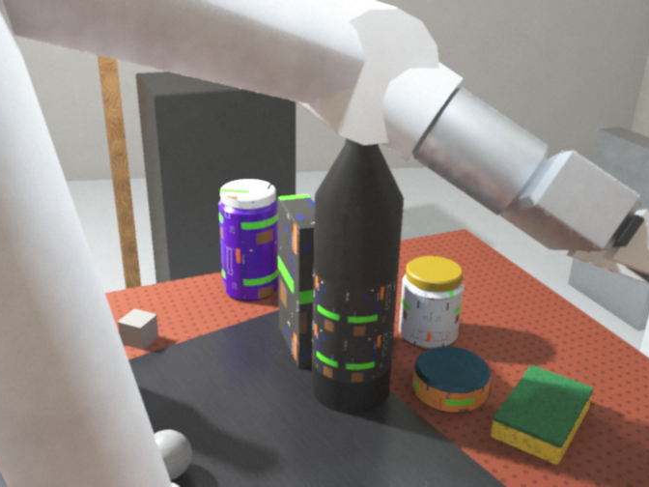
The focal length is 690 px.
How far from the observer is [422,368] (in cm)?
75.8

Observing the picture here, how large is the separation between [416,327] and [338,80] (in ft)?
1.569

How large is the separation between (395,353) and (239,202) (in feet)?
0.894

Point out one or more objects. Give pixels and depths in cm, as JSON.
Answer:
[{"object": "bottle", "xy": [355, 279], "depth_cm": 66.9}, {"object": "box", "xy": [296, 274], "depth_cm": 76.6}, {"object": "sponge", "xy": [542, 414], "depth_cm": 70.2}, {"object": "can", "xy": [451, 379], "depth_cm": 74.1}]

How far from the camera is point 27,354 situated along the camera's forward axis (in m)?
0.272

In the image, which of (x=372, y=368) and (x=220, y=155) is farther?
(x=220, y=155)

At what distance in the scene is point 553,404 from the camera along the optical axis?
71.6cm

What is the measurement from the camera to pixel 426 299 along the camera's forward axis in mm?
818

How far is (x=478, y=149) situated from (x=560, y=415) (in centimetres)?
38.0

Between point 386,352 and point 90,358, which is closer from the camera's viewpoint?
point 90,358

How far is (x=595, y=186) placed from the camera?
15.72 inches

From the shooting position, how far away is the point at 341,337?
70.1 cm

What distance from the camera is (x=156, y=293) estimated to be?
0.966 meters

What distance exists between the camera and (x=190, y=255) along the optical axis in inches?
76.31

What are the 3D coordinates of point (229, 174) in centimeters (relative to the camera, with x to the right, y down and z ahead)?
(-25.7, -18.7, 188.3)

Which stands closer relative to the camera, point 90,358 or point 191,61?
point 90,358

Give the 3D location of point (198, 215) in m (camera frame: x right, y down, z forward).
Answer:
(-0.342, -0.075, 1.898)

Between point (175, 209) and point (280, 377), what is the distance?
45.23 inches
